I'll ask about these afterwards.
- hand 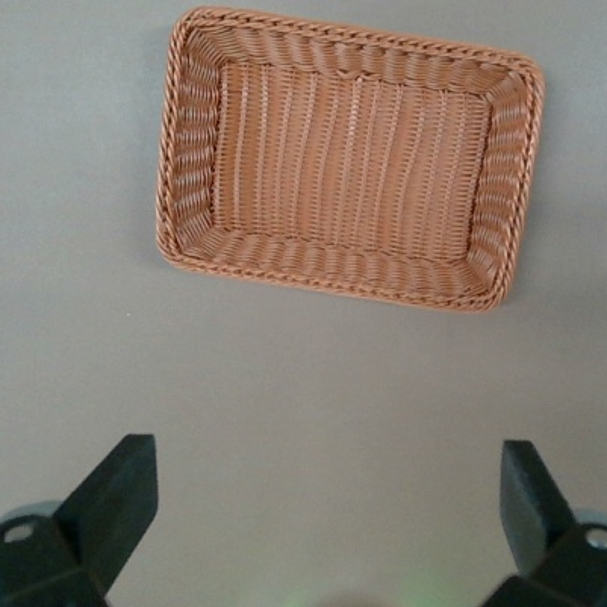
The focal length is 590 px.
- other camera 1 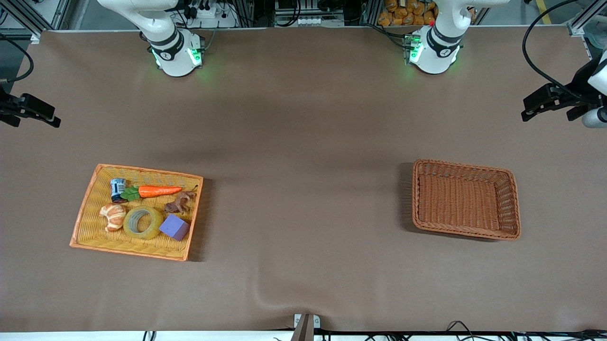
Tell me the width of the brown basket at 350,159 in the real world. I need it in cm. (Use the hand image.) 24.2 cm
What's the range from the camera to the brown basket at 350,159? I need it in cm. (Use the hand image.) 59.9 cm
